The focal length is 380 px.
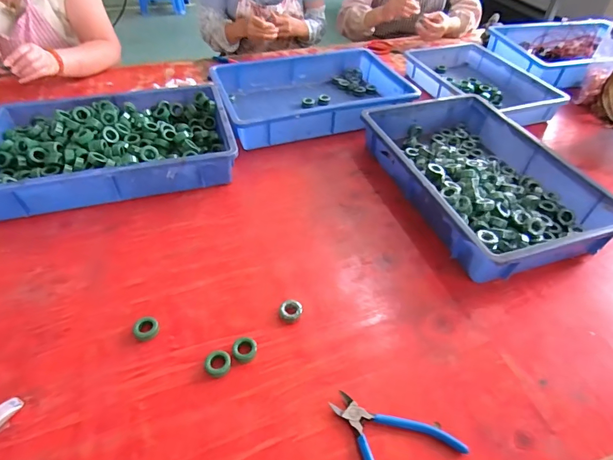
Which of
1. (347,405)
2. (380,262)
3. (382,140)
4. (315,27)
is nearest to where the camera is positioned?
(347,405)

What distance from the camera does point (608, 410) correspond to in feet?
1.508

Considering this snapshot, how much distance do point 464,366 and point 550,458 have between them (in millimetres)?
125

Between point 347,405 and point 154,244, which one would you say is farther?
point 154,244

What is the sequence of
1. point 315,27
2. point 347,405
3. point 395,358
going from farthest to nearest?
1. point 315,27
2. point 395,358
3. point 347,405

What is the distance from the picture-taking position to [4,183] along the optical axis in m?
0.610

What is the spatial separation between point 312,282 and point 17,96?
3.074ft

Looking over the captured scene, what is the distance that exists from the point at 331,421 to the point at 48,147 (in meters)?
0.668

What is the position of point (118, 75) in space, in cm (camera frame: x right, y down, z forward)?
(-51.5, -42.4, 105.4)

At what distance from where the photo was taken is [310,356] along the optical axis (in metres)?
0.498

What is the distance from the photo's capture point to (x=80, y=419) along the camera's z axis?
432 mm

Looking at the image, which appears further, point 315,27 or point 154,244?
point 315,27

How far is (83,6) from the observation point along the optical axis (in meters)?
1.062

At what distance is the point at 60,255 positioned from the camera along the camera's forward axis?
0.606m

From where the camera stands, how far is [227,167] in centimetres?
70.7

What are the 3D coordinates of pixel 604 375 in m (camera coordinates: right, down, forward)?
(0.379, 0.185, 0.488)

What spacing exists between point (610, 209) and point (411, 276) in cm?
35.3

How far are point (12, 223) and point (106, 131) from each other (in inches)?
8.90

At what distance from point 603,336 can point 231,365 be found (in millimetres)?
508

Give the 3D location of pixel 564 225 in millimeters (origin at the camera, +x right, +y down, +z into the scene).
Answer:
(453, -8, 677)

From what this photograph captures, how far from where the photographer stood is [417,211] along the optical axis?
69.7 centimetres

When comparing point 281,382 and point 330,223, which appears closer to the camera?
point 281,382

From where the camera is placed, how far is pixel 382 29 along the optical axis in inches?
55.71
